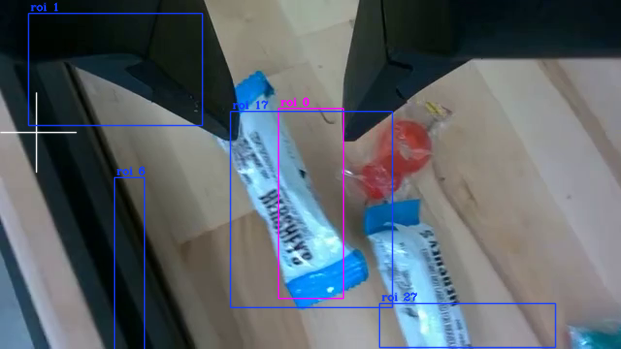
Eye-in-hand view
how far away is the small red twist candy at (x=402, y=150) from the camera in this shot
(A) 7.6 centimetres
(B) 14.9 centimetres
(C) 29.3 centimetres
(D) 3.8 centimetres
B
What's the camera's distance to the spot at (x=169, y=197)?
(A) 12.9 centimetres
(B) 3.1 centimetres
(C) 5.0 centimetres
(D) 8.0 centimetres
A
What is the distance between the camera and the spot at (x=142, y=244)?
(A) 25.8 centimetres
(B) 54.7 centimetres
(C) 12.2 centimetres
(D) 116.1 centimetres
C
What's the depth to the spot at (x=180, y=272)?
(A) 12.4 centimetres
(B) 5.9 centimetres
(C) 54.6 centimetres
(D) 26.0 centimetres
A
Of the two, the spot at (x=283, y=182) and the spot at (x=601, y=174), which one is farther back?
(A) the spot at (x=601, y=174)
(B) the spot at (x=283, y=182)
A
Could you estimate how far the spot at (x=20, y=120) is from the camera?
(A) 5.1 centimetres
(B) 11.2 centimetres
B
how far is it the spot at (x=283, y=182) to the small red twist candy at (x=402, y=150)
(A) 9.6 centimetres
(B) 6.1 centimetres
B
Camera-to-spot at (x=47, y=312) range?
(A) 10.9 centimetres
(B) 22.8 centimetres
A
